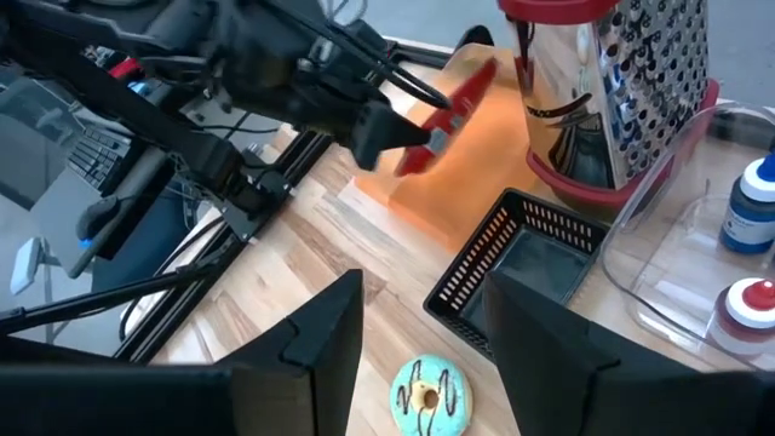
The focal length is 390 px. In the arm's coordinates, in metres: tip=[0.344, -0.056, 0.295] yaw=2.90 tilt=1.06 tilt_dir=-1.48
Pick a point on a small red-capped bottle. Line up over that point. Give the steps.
Small red-capped bottle: pixel (741, 327)
Where the gripper would land: (586, 423)
Error right in the picture ≈ 0.112 m
Error up in the picture ≈ 0.038 m
Picture right, in the arm's axes = (cos(yaw), sin(yaw)) = (cos(2.90), sin(2.90)) = (-0.971, 0.239)
Picture up, in the arm's axes = (-sin(yaw), cos(yaw)) = (-0.239, -0.971)
Move = error right * picture right + error up * picture up = 0.112 * (-0.971, 0.239) + 0.038 * (-0.239, -0.971) = (-0.118, -0.010) m
Target = tip + move = (0.344, -0.056) + (-0.118, -0.010) = (0.226, -0.066) m
Length of the move = sqrt((-0.118)^2 + (-0.010)^2) = 0.118 m
Lined up already (within 0.02 m)? 0.118 >= 0.02, so no
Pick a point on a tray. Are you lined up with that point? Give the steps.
Tray: pixel (534, 240)
Where the gripper would land: (586, 423)
Error right in the picture ≈ -0.006 m
Error up in the picture ≈ 0.180 m
Picture right, in the arm's axes = (cos(yaw), sin(yaw)) = (cos(2.90), sin(2.90)) = (-0.971, 0.239)
Picture up, in the arm's axes = (-sin(yaw), cos(yaw)) = (-0.239, -0.971)
Move = error right * picture right + error up * picture up = -0.006 * (-0.971, 0.239) + 0.180 * (-0.239, -0.971) = (-0.037, -0.176) m
Target = tip + move = (0.344, -0.056) + (-0.037, -0.176) = (0.307, -0.232) m
Length of the move = sqrt((-0.037)^2 + (-0.176)^2) = 0.180 m
Lined up (within 0.02 m)? 0.180 >= 0.02, so no
